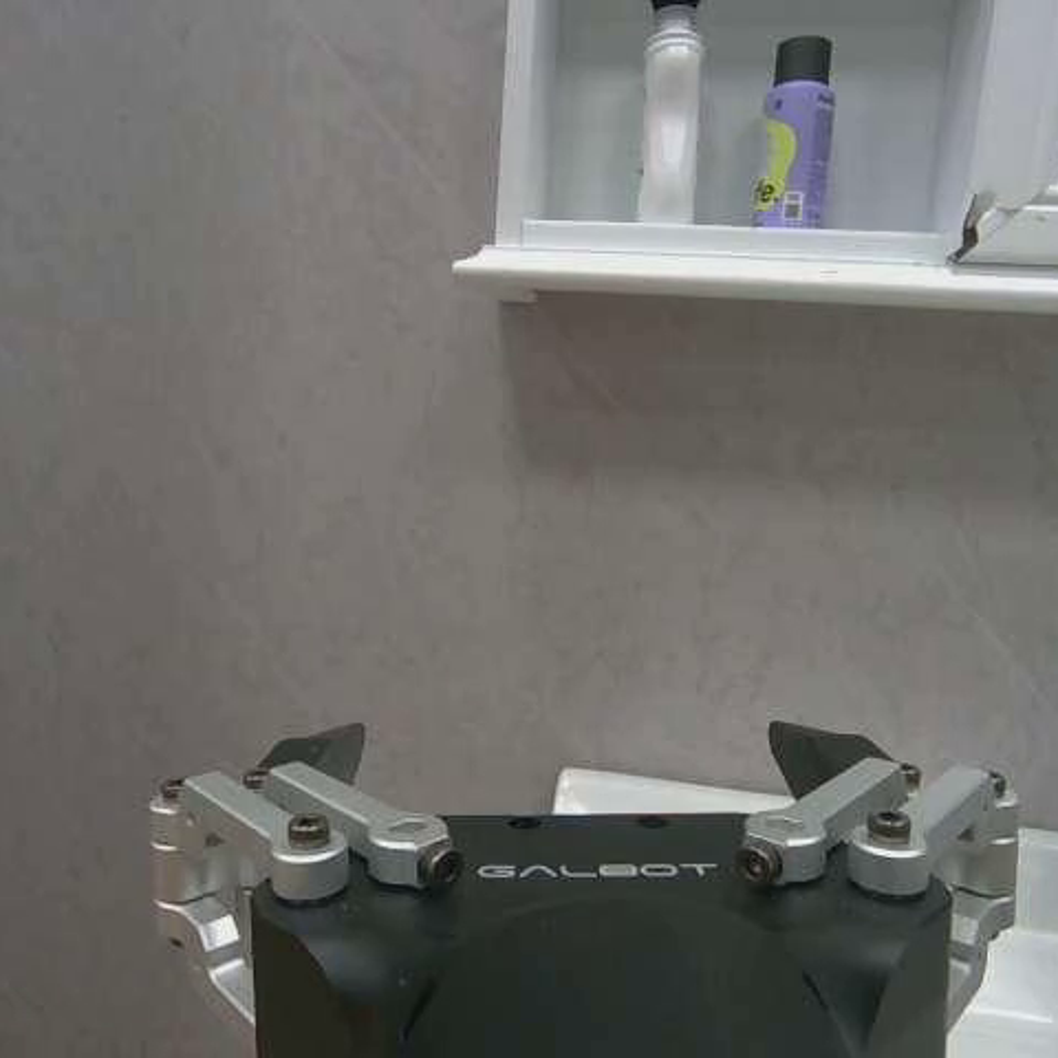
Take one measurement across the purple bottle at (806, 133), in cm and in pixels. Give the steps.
Actual size ≈ 4.0 cm
Edge pixels: (768, 129), (832, 136)
Size in pixels = √((832 − 768)² + (136 − 129)²) = 64 px
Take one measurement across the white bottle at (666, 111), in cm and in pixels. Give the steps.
Actual size ≈ 3.4 cm
Edge pixels: (647, 110), (700, 113)
Size in pixels = √((700 − 647)² + (113 − 110)²) = 53 px
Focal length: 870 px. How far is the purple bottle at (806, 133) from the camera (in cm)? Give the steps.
Distance from the camera = focal length × actual size / size in pixels = 870 × 4.0 / 64 = 54.4 cm
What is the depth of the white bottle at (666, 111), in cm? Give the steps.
Distance from the camera = focal length × actual size / size in pixels = 870 × 3.4 / 53 = 55.8 cm
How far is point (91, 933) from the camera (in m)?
0.81
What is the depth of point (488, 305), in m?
0.65
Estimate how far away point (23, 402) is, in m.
0.73
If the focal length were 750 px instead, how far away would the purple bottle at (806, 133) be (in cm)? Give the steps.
Distance from the camera = focal length × actual size / size in pixels = 750 × 4.0 / 64 = 46.9 cm
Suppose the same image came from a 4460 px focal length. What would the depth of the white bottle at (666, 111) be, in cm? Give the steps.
Distance from the camera = focal length × actual size / size in pixels = 4460 × 3.4 / 53 = 286.1 cm
